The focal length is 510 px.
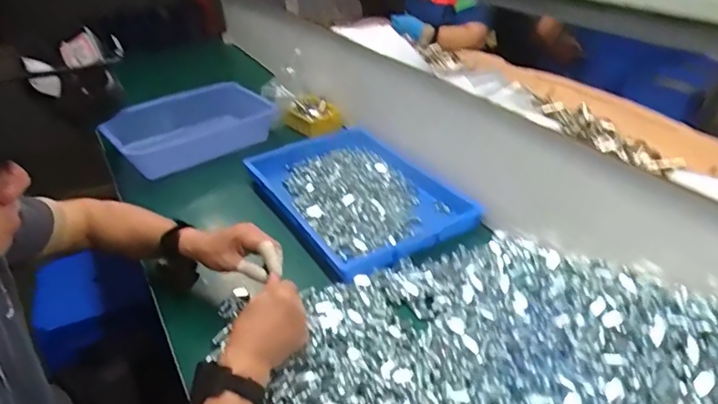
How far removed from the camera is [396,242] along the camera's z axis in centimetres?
86.9

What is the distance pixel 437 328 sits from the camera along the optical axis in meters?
0.70

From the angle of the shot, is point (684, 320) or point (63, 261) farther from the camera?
point (63, 261)

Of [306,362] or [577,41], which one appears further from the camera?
[577,41]

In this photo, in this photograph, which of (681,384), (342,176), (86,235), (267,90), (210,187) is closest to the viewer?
(681,384)

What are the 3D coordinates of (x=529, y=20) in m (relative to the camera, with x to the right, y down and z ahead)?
(0.724, -0.770, 2.162)

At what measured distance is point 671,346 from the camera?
0.57 metres

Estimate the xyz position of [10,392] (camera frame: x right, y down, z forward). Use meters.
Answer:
(-0.386, 0.211, 0.565)

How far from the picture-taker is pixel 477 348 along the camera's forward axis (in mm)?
660

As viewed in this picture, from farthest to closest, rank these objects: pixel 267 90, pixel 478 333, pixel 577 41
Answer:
pixel 577 41 → pixel 267 90 → pixel 478 333

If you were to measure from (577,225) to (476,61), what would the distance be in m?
0.85

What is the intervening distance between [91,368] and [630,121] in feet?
4.22

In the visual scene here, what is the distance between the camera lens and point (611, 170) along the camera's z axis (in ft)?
2.77

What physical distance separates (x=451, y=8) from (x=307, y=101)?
84.1 centimetres

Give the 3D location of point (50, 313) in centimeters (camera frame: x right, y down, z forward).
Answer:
(-77.0, 27.9, 127.4)

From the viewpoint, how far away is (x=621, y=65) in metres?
2.51

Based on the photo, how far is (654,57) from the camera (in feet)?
8.05

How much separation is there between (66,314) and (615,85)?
8.421 ft

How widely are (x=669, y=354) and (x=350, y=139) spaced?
2.544 feet

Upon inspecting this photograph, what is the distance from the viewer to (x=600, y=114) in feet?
4.02

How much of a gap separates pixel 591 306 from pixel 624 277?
0.06 meters

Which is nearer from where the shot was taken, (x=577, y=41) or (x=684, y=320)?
(x=684, y=320)

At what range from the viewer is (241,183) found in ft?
3.86
